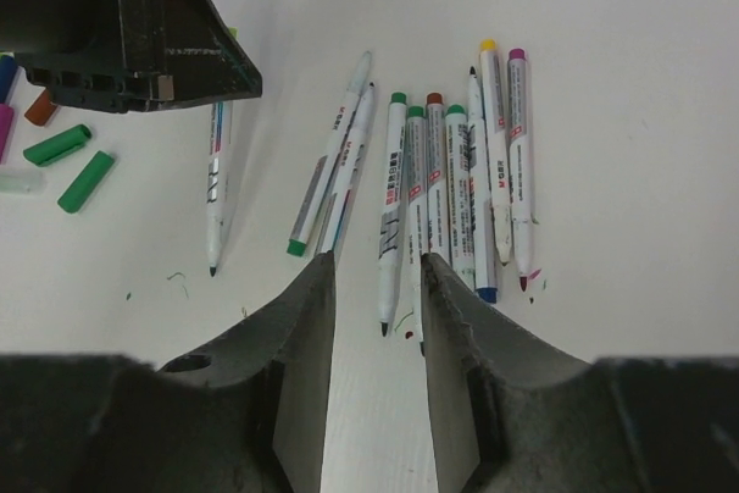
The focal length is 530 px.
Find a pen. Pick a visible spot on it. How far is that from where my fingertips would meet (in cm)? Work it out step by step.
Where the fingertips would meet: pixel (376, 264), depth: about 15.0 cm
Pen: pixel (390, 232), depth: about 27.8 cm
Ahead = object depth - fingertip depth = 27.8 - 15.0 = 12.8 cm
Right of the fingertips: about 0.6 cm
Down from the fingertips: about -0.2 cm
Distance = sqrt(ahead^2 + right^2 + down^2) = sqrt(12.8^2 + 0.6^2 + (-0.2)^2) = 12.8 cm
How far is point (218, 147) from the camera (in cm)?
31.6
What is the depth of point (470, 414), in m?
0.07
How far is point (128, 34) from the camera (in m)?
0.19
